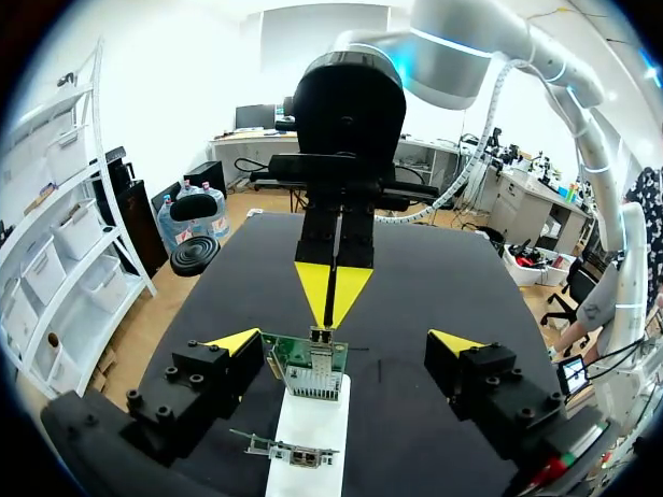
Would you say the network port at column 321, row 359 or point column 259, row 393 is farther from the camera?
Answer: point column 259, row 393
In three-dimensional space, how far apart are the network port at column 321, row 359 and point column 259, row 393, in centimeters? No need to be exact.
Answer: 15 cm
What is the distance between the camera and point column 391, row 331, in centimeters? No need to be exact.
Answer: 32 cm
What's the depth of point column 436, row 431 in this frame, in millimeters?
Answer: 189 mm
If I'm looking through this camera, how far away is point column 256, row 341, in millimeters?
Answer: 98 mm
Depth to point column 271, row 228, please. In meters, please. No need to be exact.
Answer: 0.55 m
